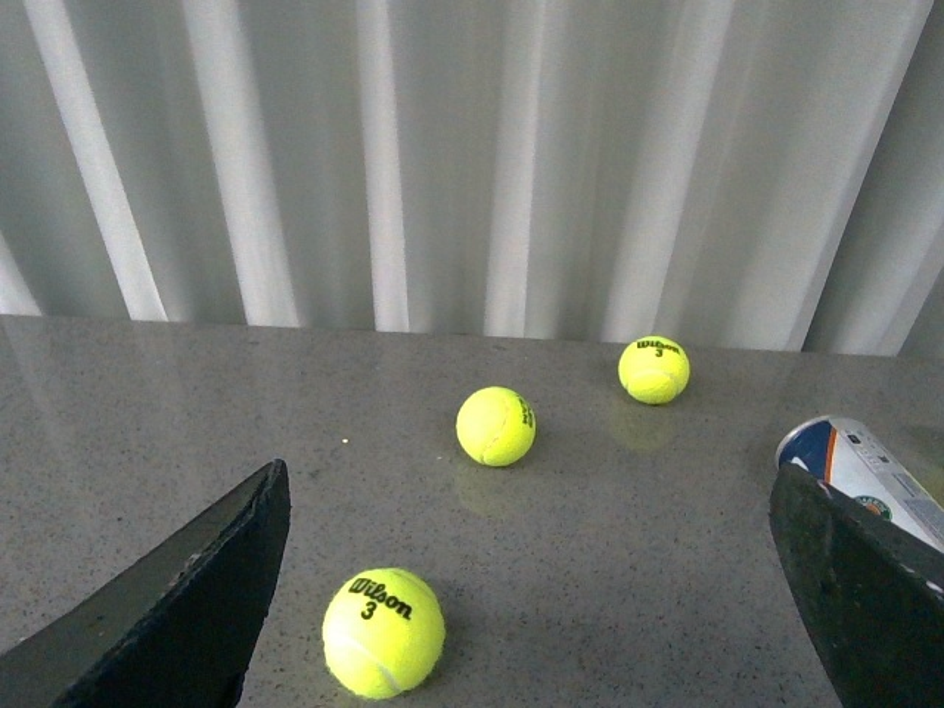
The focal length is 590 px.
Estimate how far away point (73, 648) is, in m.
0.060
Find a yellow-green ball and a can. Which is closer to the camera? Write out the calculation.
Yellow-green ball: pixel (385, 626), depth ≈ 30.9 cm
Can: pixel (831, 446), depth ≈ 39.9 cm
Compare the depths: 30.9 < 39.9
Closer to the camera: yellow-green ball
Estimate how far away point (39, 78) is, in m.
0.572
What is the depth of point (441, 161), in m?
0.615
